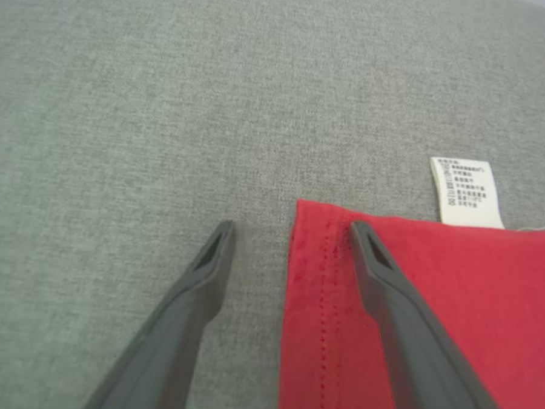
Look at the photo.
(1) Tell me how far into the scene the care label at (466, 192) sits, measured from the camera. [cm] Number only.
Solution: 10.5
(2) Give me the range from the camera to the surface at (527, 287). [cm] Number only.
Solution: 9.4
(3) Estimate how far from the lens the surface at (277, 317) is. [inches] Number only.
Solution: 3.5
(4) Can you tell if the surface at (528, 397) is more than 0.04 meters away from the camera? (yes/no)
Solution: yes
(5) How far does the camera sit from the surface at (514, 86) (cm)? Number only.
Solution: 12.6
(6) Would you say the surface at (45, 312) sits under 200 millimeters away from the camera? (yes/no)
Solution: yes
